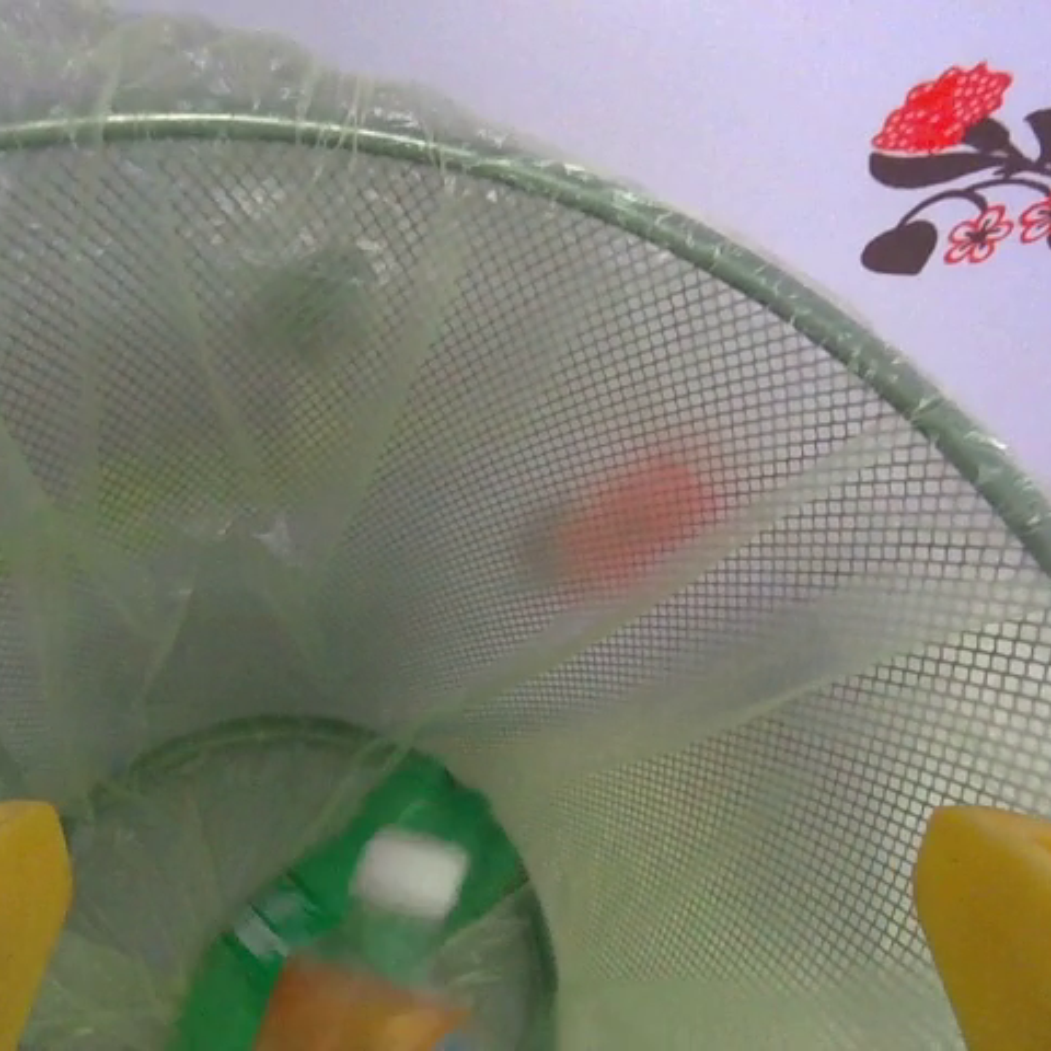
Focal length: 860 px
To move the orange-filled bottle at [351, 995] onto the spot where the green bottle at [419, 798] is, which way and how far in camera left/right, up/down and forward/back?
right: 0.9 inches, up: 2.4 inches and forward: 1.7 inches

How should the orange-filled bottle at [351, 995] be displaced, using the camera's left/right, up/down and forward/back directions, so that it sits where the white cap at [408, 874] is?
right: 0.8 inches, up: 1.4 inches and forward: 1.0 inches

